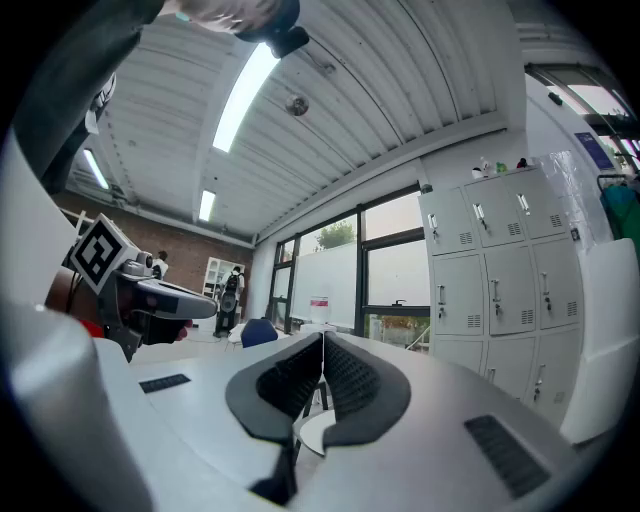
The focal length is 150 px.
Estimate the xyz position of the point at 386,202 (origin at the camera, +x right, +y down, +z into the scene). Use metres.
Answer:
(0.943, -0.803, 2.067)

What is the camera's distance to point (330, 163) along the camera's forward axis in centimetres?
201.9

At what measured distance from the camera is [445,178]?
4.038ft

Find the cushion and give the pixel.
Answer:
[312, 432]

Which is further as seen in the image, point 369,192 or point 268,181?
point 268,181

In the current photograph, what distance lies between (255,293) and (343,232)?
2.87 metres

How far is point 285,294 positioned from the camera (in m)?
3.33

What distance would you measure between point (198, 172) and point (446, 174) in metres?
3.54

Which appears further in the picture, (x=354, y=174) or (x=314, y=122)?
(x=354, y=174)

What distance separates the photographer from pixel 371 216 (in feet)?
7.28

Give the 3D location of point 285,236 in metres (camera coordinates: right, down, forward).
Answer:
(-0.974, -0.529, 3.860)

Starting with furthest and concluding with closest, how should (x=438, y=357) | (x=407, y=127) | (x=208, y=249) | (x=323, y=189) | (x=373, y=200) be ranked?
(x=208, y=249) → (x=323, y=189) → (x=373, y=200) → (x=407, y=127) → (x=438, y=357)

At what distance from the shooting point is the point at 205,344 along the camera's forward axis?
6.944ft

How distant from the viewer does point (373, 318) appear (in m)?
1.81

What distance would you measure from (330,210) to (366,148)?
118.2cm

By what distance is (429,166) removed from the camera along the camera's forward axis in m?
1.38

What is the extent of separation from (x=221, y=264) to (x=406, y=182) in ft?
15.32

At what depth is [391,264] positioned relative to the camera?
5.865 ft
